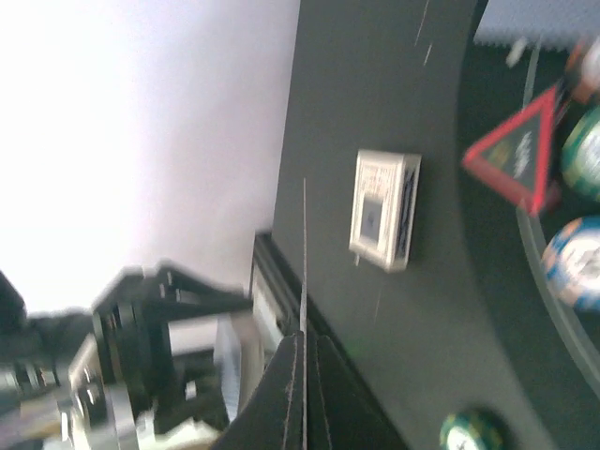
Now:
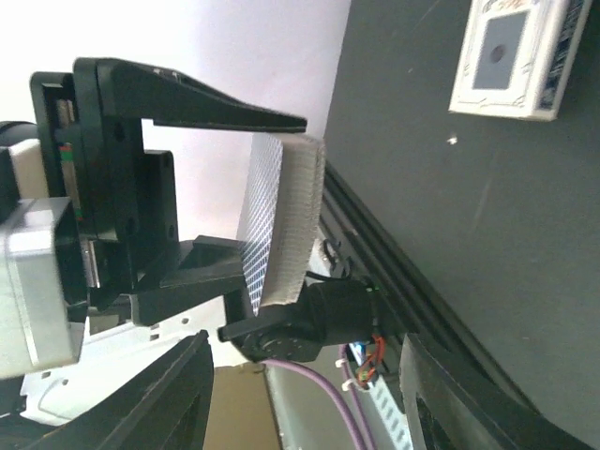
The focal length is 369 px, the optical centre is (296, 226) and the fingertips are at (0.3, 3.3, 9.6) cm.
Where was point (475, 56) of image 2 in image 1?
[360, 214]
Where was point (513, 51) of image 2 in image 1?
[378, 220]
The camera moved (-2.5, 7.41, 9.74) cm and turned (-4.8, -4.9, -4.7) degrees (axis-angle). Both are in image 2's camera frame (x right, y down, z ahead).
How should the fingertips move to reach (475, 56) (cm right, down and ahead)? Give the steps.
Same point in image 1: (360, 214)
Lens distortion: small
Corrected for the turn = (360, 214) rotated by (4.8, 4.9, 4.7) degrees = (396, 189)
Parallax in y = 189 - 56 = 133 px
Pixels from centre = 189 - 226 = -37 px
Depth = (focal length * move down - pixels from centre * move ahead) / parallax = (369 * 7.41 - (-37) * 9.74) / 133 = (2734.29 - (-360.38)) / 133 = 3094.67 / 133 = 23.3 cm
Right of the camera: about 11.5 cm
Down from the camera: about -10.8 cm
Offset = (right, down, depth) - fingertips = (11.5, -10.8, 23.3) - (0.3, 3.3, 9.6) = (11.2, -14.1, 13.7) cm
Between the fingers? no
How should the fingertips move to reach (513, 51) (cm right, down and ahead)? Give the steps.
Same point in image 1: (378, 220)
Lens distortion: small
Corrected for the turn = (378, 220) rotated by (4.8, 4.9, 4.7) degrees = (414, 197)
Parallax in y = 197 - 51 = 146 px
Pixels from centre = 197 - 226 = -29 px
Depth = (focal length * move down - pixels from centre * move ahead) / parallax = (369 * 7.41 - (-29) * 9.74) / 146 = (2734.29 - (-282.46)) / 146 = 3016.75 / 146 = 20.7 cm
Right of the camera: about 12.4 cm
Down from the camera: about -9.9 cm
Offset = (right, down, depth) - fingertips = (12.4, -9.9, 20.7) - (0.3, 3.3, 9.6) = (12.1, -13.2, 11.1) cm
Between the fingers? no
